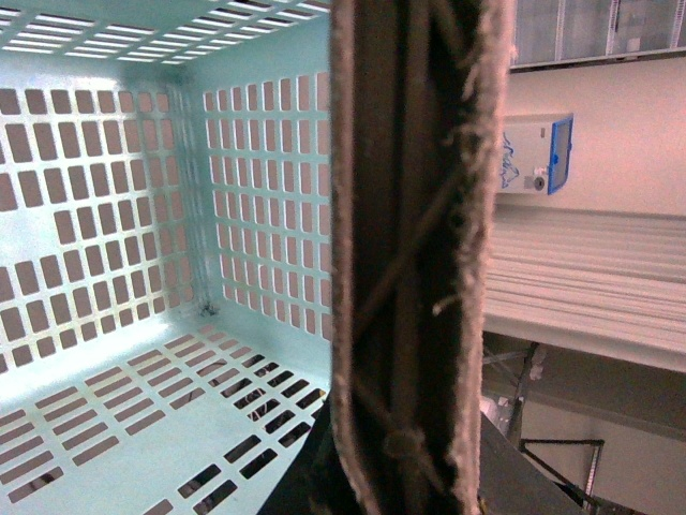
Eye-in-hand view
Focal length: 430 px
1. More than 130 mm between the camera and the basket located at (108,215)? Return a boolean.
true
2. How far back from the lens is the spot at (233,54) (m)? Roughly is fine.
That's 0.27 m.
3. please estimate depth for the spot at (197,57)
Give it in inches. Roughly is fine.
I'd estimate 11 in.
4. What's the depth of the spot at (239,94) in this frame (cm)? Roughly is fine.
29 cm, roughly.
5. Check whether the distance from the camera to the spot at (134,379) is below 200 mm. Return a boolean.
false
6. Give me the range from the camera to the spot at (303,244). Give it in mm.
298 mm from the camera.
